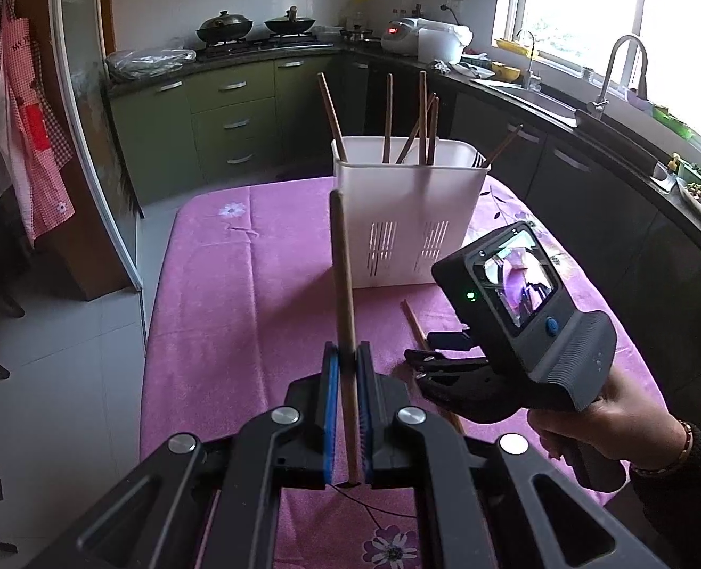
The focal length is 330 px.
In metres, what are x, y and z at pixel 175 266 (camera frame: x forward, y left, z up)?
(0.386, 0.229, 0.022)

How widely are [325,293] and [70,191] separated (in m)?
1.124

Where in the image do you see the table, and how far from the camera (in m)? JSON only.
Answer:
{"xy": [242, 296], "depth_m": 0.361}

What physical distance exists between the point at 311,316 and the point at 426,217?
0.158m

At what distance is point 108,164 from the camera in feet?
3.616

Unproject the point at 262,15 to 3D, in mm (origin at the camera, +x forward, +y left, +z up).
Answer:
(1528, 562, 1736)

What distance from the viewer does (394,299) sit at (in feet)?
1.212

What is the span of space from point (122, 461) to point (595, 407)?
1210 millimetres

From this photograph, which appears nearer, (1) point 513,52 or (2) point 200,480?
(2) point 200,480

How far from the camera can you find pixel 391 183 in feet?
0.897

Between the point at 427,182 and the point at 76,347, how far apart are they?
4.901 feet

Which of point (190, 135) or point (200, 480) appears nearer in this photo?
point (200, 480)

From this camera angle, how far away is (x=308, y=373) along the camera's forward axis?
0.990ft

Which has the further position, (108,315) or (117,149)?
(117,149)

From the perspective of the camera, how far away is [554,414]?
0.148 m

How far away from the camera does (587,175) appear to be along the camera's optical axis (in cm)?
71.2

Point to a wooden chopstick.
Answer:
[342, 275]

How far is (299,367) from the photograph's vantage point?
0.305 meters

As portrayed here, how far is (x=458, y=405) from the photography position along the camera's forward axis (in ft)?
0.622

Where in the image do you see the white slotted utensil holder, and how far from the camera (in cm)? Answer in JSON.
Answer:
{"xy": [410, 222], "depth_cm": 31.0}
